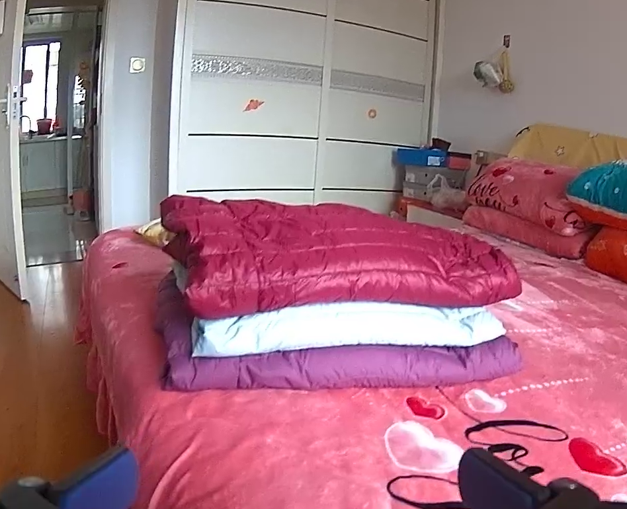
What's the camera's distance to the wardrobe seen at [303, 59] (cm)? ~234.0 cm
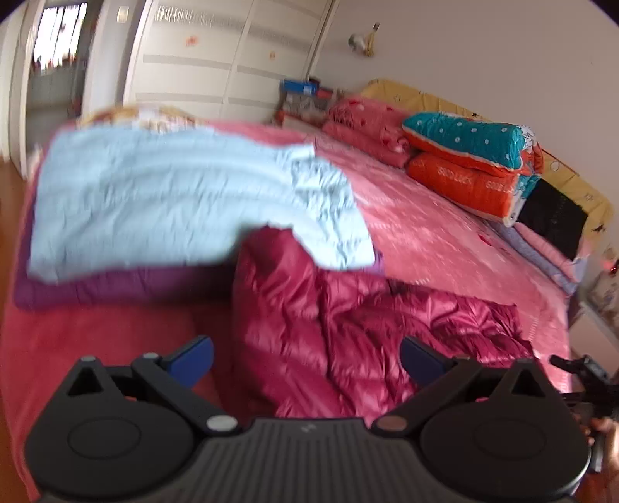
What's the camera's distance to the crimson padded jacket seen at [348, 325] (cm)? ~27.9 cm
